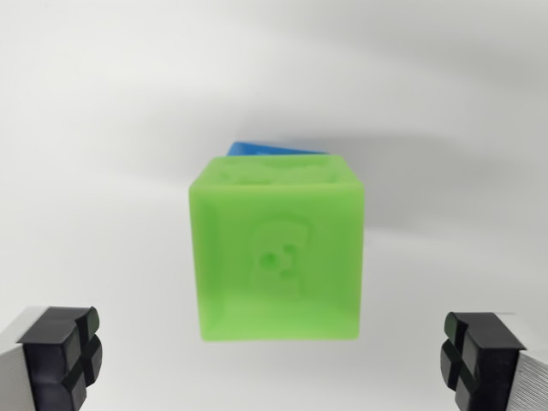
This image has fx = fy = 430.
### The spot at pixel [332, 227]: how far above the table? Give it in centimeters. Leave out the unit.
10.1

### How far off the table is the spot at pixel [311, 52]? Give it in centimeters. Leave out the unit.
0.0

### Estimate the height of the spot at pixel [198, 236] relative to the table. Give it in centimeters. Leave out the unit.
10.3

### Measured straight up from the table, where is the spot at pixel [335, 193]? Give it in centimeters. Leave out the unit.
10.1

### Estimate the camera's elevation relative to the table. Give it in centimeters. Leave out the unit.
23.2

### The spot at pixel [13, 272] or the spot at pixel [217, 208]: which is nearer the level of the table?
spot at pixel [13, 272]

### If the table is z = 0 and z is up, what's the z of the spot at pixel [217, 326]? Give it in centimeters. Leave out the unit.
10.3

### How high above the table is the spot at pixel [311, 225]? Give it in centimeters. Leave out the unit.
10.2

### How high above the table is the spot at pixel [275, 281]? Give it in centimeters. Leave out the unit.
10.2

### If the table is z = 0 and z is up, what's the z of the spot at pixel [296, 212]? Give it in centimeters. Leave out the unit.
10.2

